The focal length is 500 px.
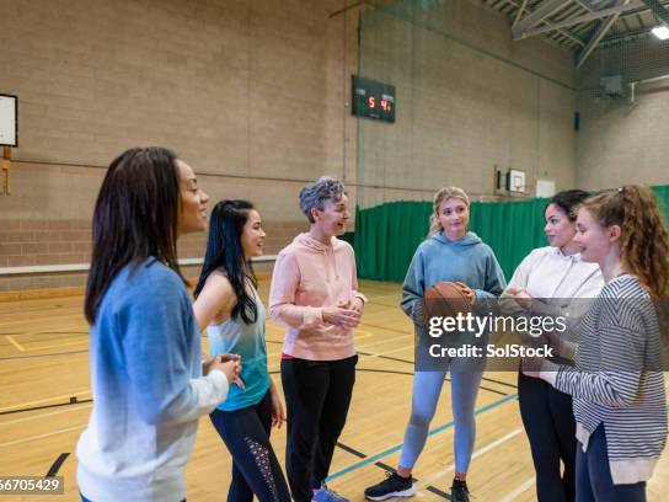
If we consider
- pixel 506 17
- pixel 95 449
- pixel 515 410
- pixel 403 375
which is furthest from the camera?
pixel 506 17

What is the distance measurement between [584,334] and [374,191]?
10597 millimetres

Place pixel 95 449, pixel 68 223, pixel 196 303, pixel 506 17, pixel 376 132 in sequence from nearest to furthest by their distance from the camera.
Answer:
pixel 95 449 → pixel 196 303 → pixel 68 223 → pixel 376 132 → pixel 506 17

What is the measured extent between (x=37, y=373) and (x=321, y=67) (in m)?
8.90

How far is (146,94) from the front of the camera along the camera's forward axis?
897 cm

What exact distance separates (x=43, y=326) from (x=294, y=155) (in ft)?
20.3

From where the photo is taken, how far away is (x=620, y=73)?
14455mm

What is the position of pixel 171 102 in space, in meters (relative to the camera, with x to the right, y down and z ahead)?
(-2.97, -2.70, 9.26)

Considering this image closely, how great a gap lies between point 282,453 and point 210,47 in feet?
28.4

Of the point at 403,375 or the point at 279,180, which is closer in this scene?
the point at 403,375

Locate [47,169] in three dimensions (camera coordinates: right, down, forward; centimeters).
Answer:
(-455, -130, 810)

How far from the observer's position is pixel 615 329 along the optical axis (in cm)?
127

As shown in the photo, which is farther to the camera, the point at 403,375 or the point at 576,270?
the point at 403,375

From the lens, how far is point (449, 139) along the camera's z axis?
44.2 ft

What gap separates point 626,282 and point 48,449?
10.5 ft

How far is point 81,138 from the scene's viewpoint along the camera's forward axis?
8.35 m

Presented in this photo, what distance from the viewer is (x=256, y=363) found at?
1.80 metres

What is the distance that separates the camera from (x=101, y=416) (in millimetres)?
1055

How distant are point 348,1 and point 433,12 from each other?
2.21 m

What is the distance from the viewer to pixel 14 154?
25.5 ft

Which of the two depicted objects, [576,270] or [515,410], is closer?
[576,270]

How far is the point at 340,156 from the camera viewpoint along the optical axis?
11.8 m

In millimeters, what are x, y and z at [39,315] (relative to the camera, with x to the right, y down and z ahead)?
(-4041, 886, 7020)
